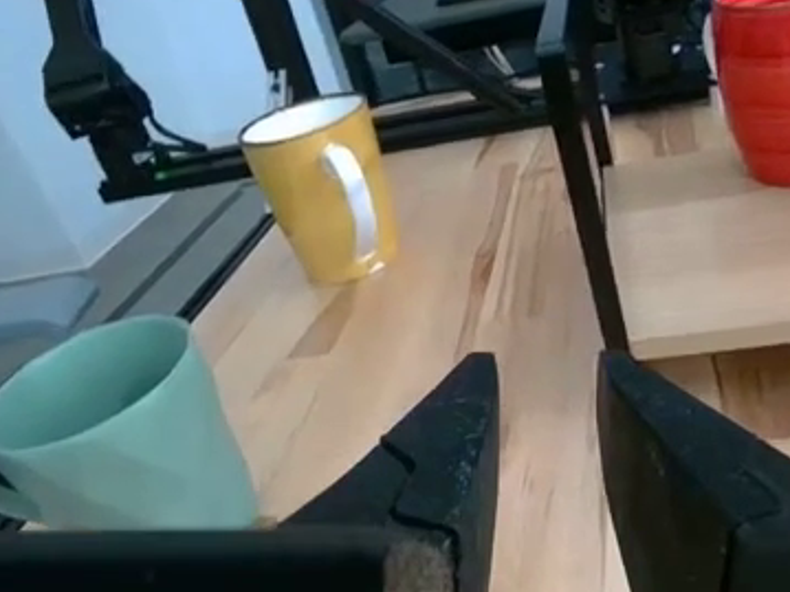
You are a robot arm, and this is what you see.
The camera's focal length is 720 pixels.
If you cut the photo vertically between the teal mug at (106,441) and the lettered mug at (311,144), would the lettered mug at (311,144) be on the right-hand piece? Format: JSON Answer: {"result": "yes"}
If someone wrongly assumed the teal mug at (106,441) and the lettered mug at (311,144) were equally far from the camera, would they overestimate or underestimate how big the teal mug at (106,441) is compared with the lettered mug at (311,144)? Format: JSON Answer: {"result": "overestimate"}
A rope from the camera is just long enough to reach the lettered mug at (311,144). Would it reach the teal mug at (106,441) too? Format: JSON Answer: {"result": "yes"}
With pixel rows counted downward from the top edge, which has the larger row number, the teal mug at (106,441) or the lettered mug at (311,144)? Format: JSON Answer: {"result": "the teal mug"}
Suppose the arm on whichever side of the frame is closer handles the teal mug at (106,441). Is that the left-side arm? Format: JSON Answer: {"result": "yes"}
